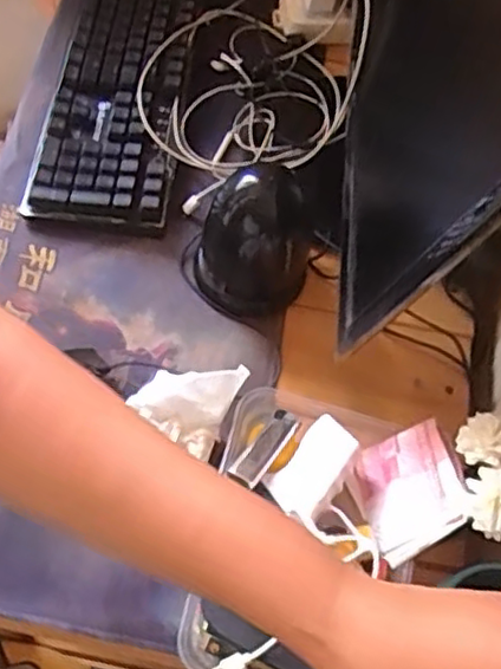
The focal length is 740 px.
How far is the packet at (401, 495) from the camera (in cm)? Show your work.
Edge pixels: (386, 438), (436, 544)
Physical span ≈ 8.1 cm
Apparent span = √((436 - 386)² + (544 - 438)²) = 117 px
Distance = focal length × physical span / apparent span = 740 × 8.1 / 117 = 51.2 cm
